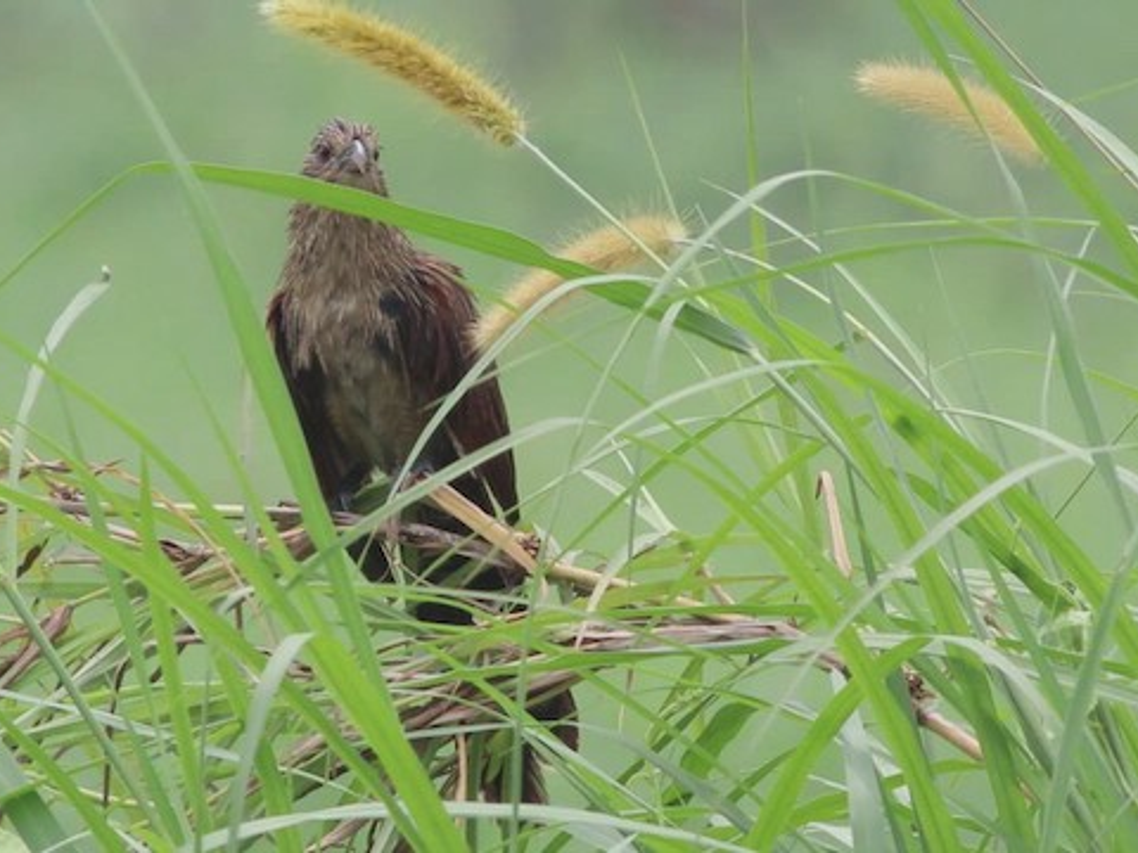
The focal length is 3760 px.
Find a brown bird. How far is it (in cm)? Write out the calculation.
Pixel: (390, 375)
Opposite edges: (314, 138), (541, 797)
Span in the image = √((541 − 314)² + (797 − 138)²) = 697 px
Actual span ≈ 35.0 cm
Distance from the camera = focal length × actual span / span in the image = 3760 × 35.0 / 697 = 188.8 cm
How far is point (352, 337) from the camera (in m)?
1.882
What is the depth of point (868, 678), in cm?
112.5
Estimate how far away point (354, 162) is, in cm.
189.8
